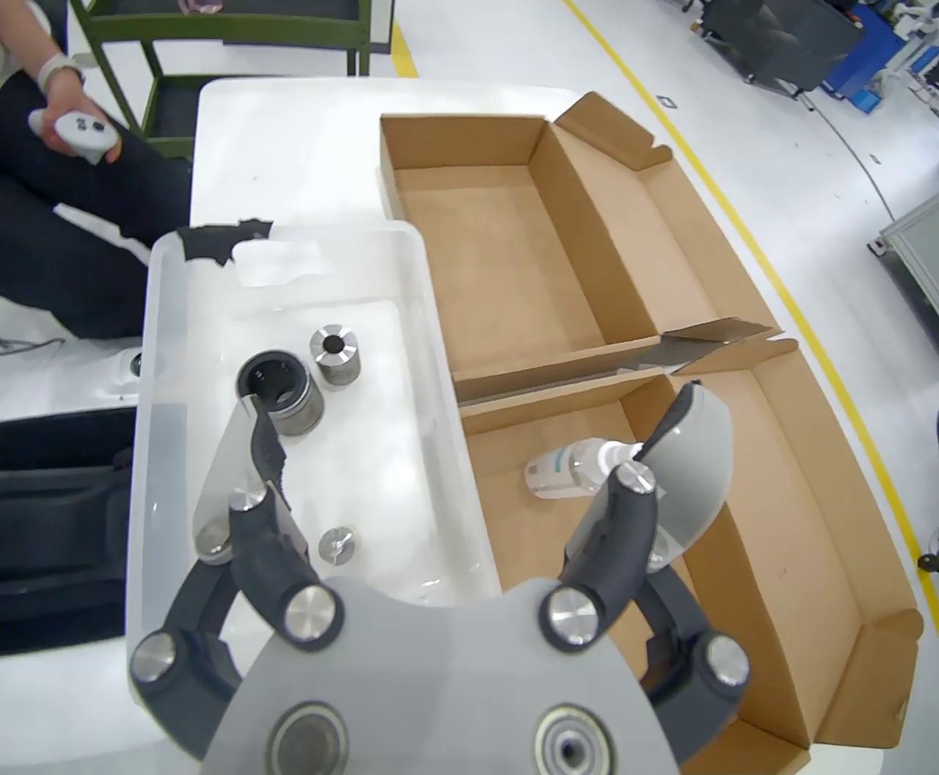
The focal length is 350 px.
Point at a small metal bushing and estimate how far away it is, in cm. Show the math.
Pixel: (334, 346)
Opposite edges: (330, 324), (342, 386)
Span in the image = √((342 - 330)² + (386 - 324)²) = 63 px
Real span ≈ 5.7 cm
Depth = focal length · real span / span in the image = 350 · 5.7 / 63 = 31.7 cm
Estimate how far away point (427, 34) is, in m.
1.671
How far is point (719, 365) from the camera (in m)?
0.338
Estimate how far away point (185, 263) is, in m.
0.267
